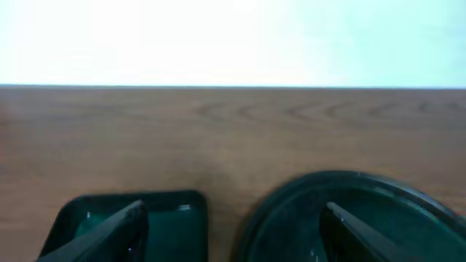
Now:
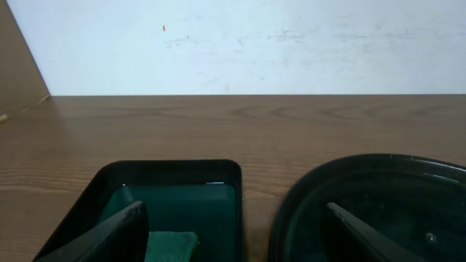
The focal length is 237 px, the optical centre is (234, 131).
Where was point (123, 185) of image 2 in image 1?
[88, 213]
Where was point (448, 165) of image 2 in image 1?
[387, 182]
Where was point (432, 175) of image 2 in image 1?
[374, 191]
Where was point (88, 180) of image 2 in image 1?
[48, 209]
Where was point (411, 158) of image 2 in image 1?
[359, 174]
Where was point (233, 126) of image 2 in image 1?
[198, 132]
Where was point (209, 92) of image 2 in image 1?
[172, 84]
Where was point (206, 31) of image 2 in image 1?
[165, 21]
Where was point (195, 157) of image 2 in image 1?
[160, 174]
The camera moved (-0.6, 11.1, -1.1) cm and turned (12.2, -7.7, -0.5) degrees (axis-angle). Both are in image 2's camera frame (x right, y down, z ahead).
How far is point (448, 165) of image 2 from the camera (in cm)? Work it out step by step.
Same point in image 1: (387, 182)
Lens distortion: small
With the camera's turn undone = (387, 182) rotated by (-12.2, 7.7, 0.5) degrees = (451, 249)
Shift in y = 249 - 165 = 84 px
Pixels from centre = 249 - 131 = 118 px
Depth = (focal length * move down - pixels from centre * move ahead) / shift = (237 * 11.1 - 118 * (-1.1)) / 84 = (2630.7 - (-129.8)) / 84 = 2760.5 / 84 = 32.9 cm
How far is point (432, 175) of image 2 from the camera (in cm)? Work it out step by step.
Same point in image 1: (374, 191)
Lens distortion: small
With the camera's turn undone = (374, 191) rotated by (-12.2, 7.7, 0.5) degrees = (436, 260)
Shift in y = 260 - 175 = 85 px
Pixels from centre = 260 - 131 = 129 px
Depth = (focal length * move down - pixels from centre * move ahead) / shift = (237 * 11.1 - 129 * (-1.1)) / 85 = (2630.7 - (-141.9)) / 85 = 2772.6 / 85 = 32.6 cm
